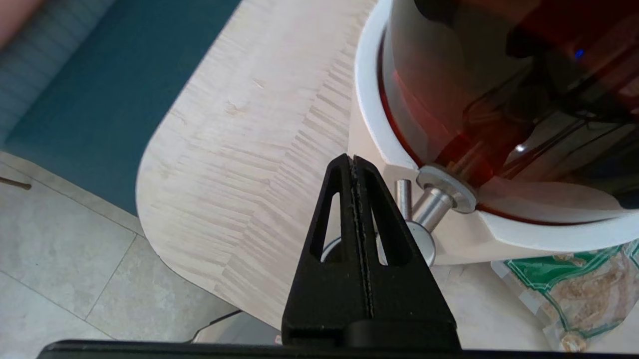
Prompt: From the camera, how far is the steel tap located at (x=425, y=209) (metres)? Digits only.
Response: 0.151

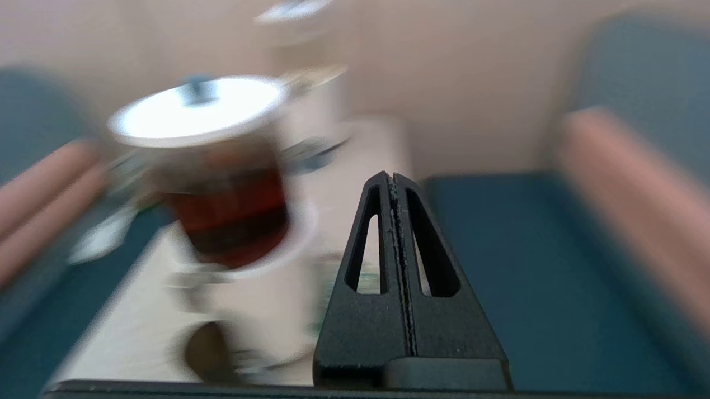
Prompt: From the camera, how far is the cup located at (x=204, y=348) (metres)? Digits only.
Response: 0.505

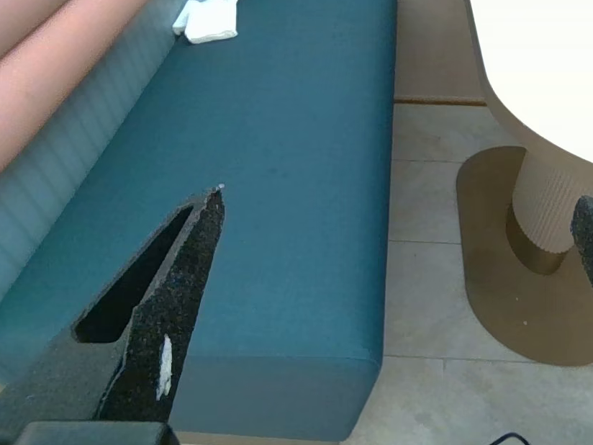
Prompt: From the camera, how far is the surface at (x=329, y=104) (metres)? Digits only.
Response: 0.872

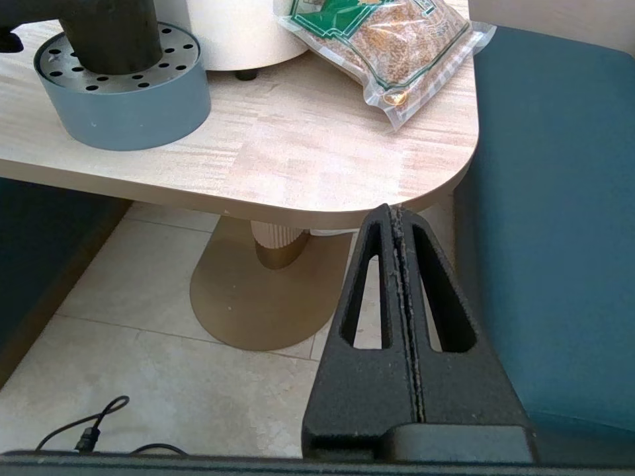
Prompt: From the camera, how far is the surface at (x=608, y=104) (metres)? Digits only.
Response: 0.969

